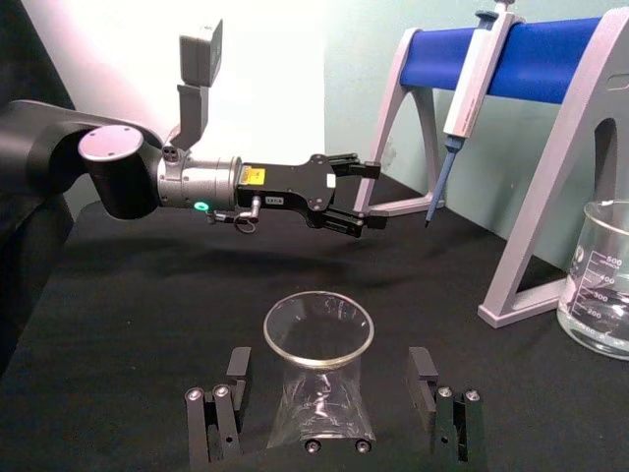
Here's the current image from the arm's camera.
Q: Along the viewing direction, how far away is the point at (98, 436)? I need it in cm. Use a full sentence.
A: The estimated depth of the point at (98, 436) from the camera is 27.7 centimetres.
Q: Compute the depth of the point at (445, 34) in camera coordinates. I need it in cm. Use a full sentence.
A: Relative to the camera, the point at (445, 34) sits at a depth of 45.7 centimetres.
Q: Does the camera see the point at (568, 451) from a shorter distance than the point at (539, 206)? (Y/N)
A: Y.
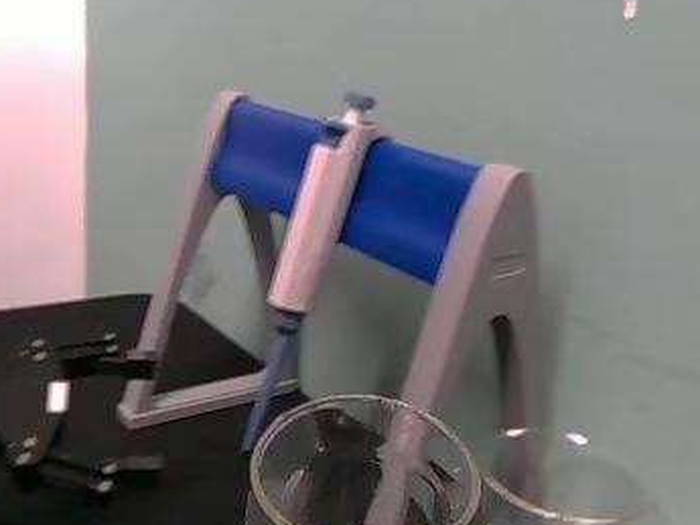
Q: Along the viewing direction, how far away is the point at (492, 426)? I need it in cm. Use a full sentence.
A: The estimated depth of the point at (492, 426) from the camera is 56.1 centimetres.
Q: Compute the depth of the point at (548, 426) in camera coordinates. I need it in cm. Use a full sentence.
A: Relative to the camera, the point at (548, 426) sits at a depth of 51.4 centimetres.
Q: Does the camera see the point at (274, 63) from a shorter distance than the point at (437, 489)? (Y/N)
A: N.
